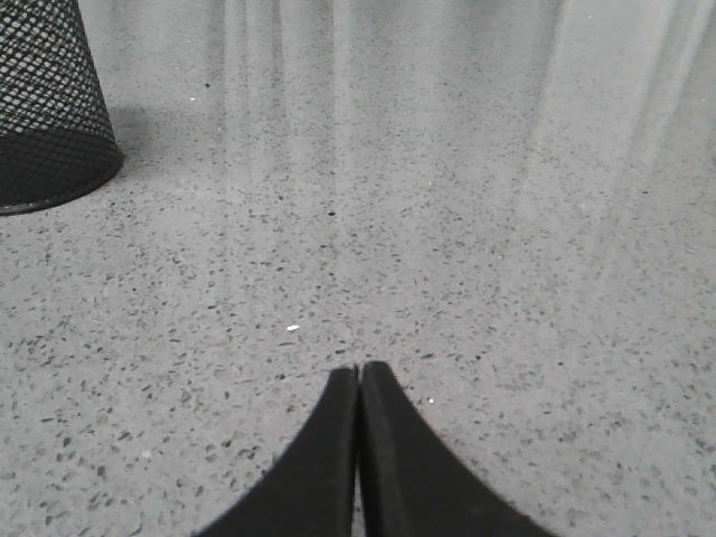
The range from the camera to the surface at <178, 76> is 37.9 cm.
From the lens, the surface at <377, 198> is about 25.7 cm away.
The depth of the surface at <505, 203> is 25.5 cm.
Going straight from the surface at <505, 203> to the surface at <661, 473> covers 13.6 cm.
The surface at <652, 244> appears at a camera distance of 23.1 cm.
The z-distance from the camera to the surface at <150, 189> is 26.0 cm.
Measured in 3D, the distance from the surface at <178, 76> to the surface at <364, 87> is 12.8 cm.
In camera coordinates, the surface at <364, 87> has a depth of 37.0 cm.
